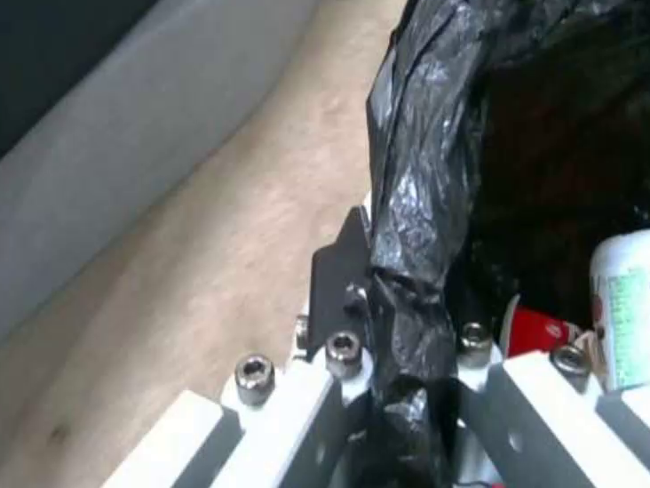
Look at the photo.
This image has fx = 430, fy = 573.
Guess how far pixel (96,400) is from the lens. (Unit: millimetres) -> 458 millimetres
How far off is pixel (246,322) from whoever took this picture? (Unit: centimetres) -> 49.2 centimetres
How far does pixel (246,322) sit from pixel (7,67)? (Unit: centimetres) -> 28.7 centimetres
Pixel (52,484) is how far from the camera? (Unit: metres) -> 0.420 metres
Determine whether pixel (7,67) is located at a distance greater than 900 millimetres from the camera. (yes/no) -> No
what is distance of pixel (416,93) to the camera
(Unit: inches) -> 4.5 inches
